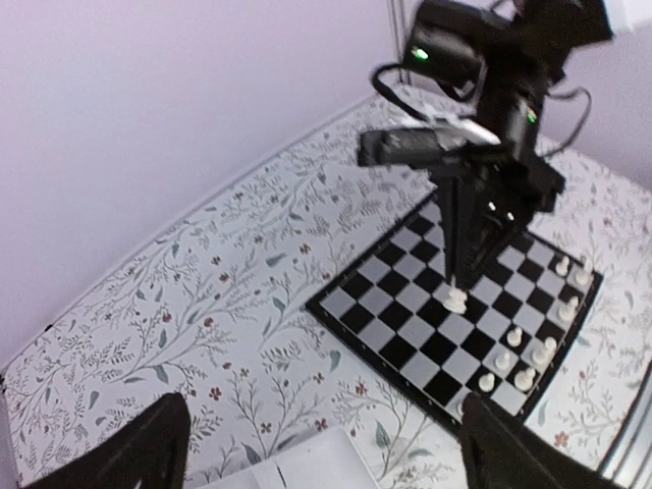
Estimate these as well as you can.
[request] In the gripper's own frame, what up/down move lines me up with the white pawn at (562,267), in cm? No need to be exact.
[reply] 10 centimeters down
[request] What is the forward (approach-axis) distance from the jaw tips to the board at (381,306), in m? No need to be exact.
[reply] 0.26 meters
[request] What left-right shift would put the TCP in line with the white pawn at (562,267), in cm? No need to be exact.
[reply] 30 centimeters right
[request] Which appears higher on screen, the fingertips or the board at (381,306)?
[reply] the board at (381,306)
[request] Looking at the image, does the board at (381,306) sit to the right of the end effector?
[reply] yes
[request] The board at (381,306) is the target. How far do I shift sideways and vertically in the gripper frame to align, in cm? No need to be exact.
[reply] 7 centimeters right and 15 centimeters down
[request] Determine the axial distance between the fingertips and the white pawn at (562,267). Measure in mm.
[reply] 256 millimeters
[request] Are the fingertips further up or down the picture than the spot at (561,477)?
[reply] up
